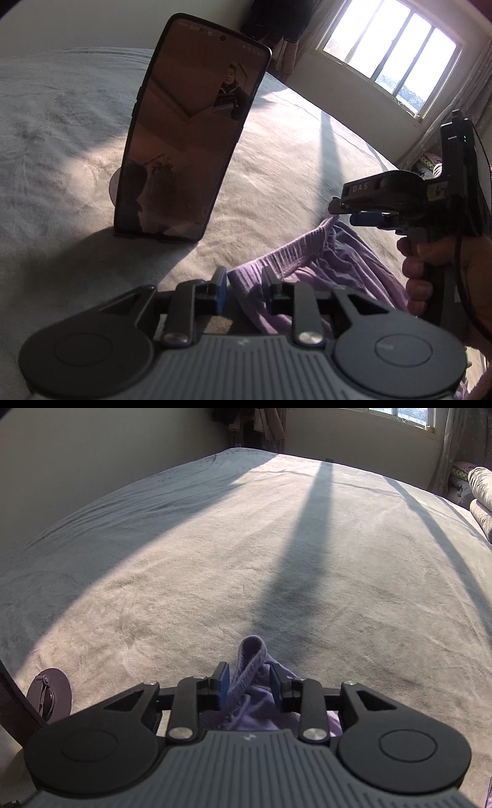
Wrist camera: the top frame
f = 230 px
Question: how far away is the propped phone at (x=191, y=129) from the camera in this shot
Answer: 14.2 cm

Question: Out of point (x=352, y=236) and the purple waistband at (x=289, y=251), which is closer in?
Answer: the purple waistband at (x=289, y=251)

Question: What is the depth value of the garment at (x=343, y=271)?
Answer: 22.0 cm

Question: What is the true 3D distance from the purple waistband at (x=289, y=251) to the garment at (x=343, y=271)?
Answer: 7.4 cm

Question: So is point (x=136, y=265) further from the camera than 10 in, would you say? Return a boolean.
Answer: false

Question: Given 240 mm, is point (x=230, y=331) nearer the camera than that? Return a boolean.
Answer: true

